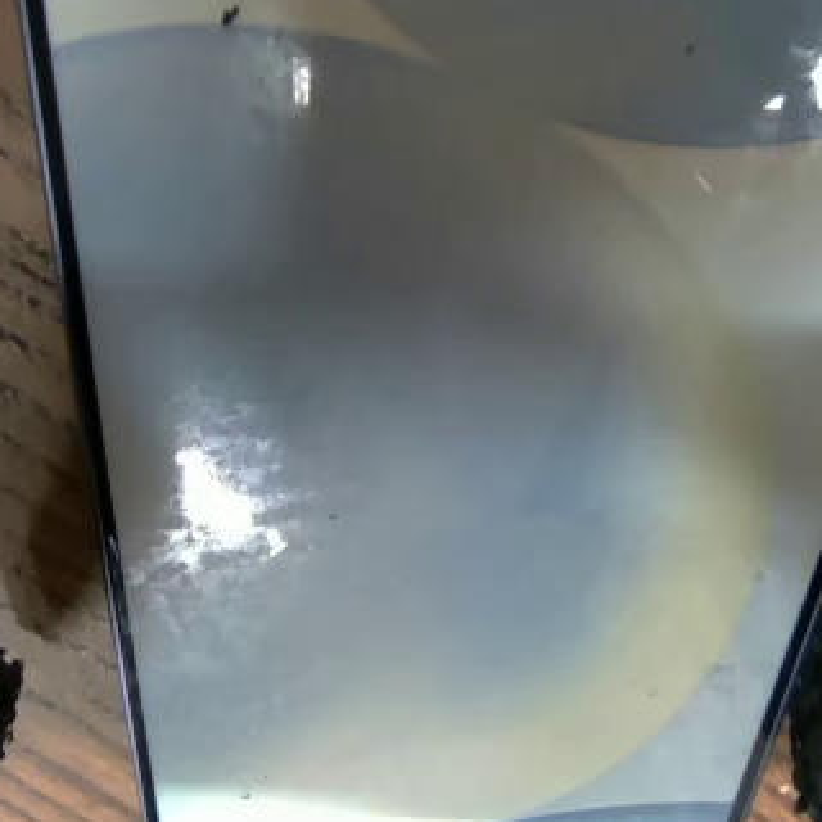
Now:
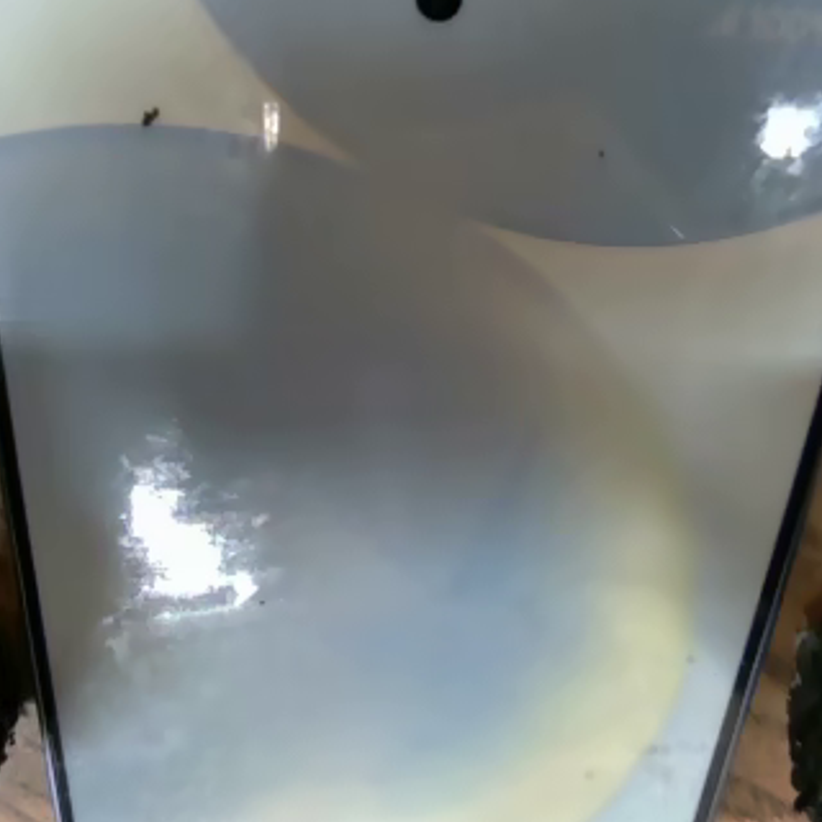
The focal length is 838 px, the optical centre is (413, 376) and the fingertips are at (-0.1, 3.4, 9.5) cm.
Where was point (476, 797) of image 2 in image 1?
[538, 709]
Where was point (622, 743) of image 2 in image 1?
[686, 662]
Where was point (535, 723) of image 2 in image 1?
[600, 636]
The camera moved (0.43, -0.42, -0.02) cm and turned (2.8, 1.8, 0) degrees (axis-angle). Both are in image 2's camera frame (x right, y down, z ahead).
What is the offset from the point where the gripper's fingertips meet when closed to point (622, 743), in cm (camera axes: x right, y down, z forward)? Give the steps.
In image 1: (686, 662)
Lens distortion: small
Corrected for the turn = (686, 662) rotated by (-2.8, -1.8, 0) degrees = (662, 705)
Parallax in x = 662 − 622 = 40 px
Pixels from centre = 662 − 413 = 249 px
Depth = (focal length × move right − pixels from centre × move ahead) / parallax = (838 × 0.43 − 249 × (-0.02)) / 40 = (360.34 − (-4.98)) / 40 = 365.32 / 40 = 9.1 cm
Right of the camera = (x − centre x) × depth / focal length = (622 − 413) × 9.1 / 838 = 2.3 cm
Down from the camera = (y − centre y) × depth / focal length = (743 − 376) × 9.1 / 838 = 4.0 cm
Offset = (right, down, depth) − fingertips = (2.3, 4.0, 9.1) − (-0.1, 3.4, 9.5) = (2.4, 0.6, -0.4) cm
Is that point where the fingertips would close? maybe
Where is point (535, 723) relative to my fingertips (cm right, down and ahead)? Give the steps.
In image 1: (600, 636)
Lens distortion: small
Corrected for the turn = (600, 636) rotated by (-2.8, -1.8, 0) degrees = (575, 680)
Parallax in y = 680 − 723 = -43 px
Pixels from centre = 680 − 376 = 304 px
Depth = (focal length × move down − pixels from centre × move ahead) / parallax = (838 × (-0.42) − 304 × (-0.02)) / (-43) = (-351.96 − (-6.08)) / (-43) = -345.88 / (-43) = 8.0 cm
Right of the camera = (x − centre x) × depth / focal length = (535 − 413) × 8.0 / 838 = 1.2 cm
Down from the camera = (y − centre y) × depth / focal length = (723 − 376) × 8.0 / 838 = 3.3 cm
Offset = (right, down, depth) − fingertips = (1.2, 3.3, 8.0) − (-0.1, 3.4, 9.5) = (1.3, -0.1, -1.5) cm
Is that point where the fingertips would close? yes
